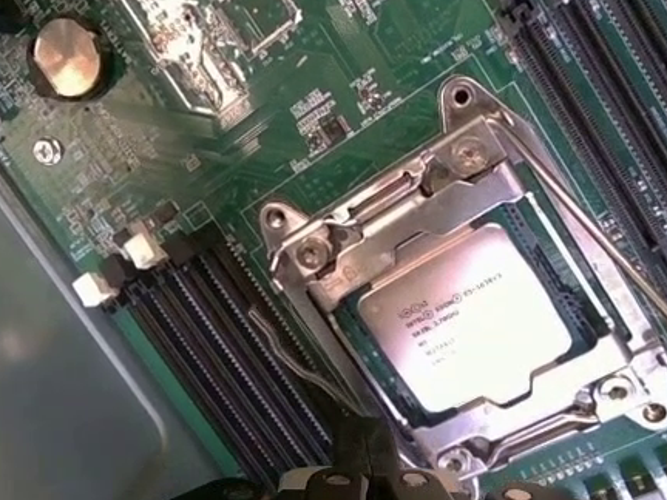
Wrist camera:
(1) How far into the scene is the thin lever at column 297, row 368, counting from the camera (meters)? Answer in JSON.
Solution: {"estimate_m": 0.172}
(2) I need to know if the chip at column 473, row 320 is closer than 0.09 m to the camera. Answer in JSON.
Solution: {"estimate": false}
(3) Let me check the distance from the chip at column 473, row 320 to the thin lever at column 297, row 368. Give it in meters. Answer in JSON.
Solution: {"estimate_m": 0.052}
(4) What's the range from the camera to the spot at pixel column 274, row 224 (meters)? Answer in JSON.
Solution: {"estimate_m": 0.164}
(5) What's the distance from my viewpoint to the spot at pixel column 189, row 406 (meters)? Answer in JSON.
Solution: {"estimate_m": 0.182}
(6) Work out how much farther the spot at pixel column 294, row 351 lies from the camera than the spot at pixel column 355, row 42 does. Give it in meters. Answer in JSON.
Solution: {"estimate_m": 0.023}
